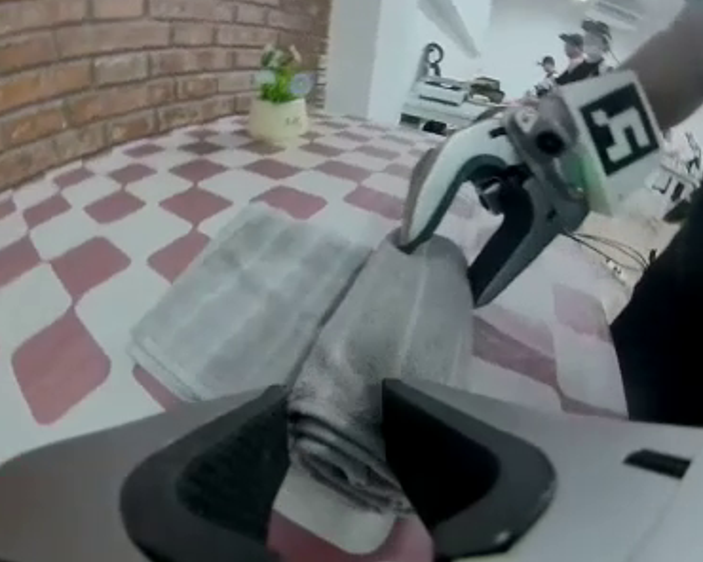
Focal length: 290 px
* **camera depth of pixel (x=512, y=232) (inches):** 7.8
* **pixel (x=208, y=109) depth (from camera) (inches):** 23.1
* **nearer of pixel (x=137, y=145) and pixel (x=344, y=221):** pixel (x=344, y=221)
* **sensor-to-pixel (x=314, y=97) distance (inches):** 37.4
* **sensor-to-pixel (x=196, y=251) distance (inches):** 9.8
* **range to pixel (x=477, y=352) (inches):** 8.1
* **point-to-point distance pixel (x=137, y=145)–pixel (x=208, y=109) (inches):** 9.0
